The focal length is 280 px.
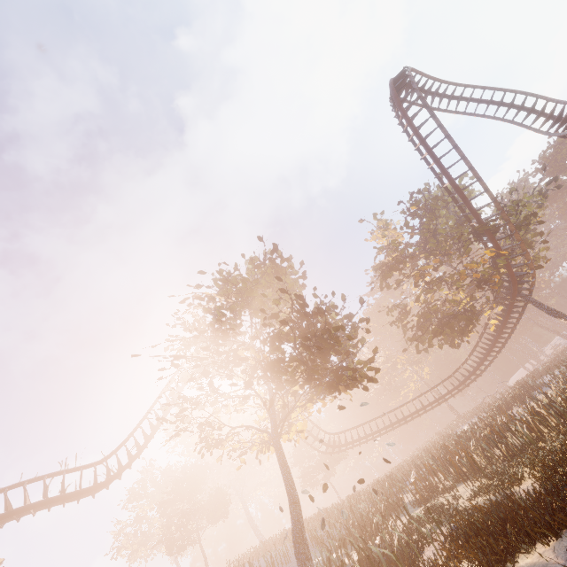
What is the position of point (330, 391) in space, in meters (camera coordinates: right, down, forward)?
(2.42, 5.50, 14.49)

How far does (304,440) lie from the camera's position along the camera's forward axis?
31.8 meters

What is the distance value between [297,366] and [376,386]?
164 feet

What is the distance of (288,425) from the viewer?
16312 mm

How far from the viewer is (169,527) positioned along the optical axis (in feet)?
106

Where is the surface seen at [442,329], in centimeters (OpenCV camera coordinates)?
(1270, 364, 2264)

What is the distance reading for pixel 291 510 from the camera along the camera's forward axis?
1119 centimetres

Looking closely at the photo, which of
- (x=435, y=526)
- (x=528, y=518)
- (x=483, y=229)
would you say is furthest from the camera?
(x=483, y=229)

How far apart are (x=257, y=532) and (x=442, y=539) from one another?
4613 cm

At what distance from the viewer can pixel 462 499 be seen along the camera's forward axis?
35.5 ft

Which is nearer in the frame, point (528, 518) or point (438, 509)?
point (528, 518)

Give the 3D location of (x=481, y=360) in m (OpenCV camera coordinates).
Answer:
(21.90, 8.48, 31.36)

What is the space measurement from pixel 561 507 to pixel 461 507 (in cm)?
640

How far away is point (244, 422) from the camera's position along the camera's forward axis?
169 ft

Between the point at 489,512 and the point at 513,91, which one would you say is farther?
the point at 513,91

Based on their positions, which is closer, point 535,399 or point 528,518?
point 528,518

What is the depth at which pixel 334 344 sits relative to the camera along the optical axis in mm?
12148

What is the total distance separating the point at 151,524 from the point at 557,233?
4080 inches

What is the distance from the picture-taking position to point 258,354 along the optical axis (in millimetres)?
12484

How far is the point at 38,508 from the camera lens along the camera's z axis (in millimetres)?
17781

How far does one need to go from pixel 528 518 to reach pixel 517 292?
22.0m

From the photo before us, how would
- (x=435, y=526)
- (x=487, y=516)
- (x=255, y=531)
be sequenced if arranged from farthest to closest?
(x=255, y=531) → (x=435, y=526) → (x=487, y=516)

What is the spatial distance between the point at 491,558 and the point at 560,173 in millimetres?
78635
